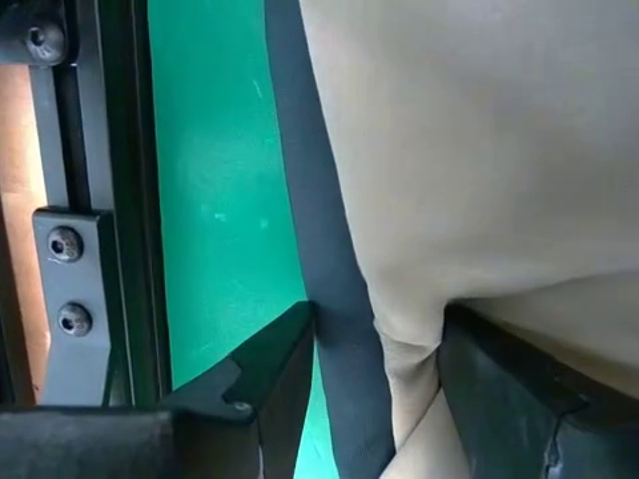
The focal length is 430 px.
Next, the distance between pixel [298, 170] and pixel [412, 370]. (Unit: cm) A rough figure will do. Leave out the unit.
6

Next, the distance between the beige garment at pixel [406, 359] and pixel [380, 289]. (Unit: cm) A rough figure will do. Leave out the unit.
2

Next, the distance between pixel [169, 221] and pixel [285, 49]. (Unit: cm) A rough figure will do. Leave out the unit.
6

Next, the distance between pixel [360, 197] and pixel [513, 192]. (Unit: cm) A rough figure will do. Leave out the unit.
3

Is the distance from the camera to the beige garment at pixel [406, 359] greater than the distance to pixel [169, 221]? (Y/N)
N

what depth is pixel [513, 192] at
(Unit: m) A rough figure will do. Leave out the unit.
0.09

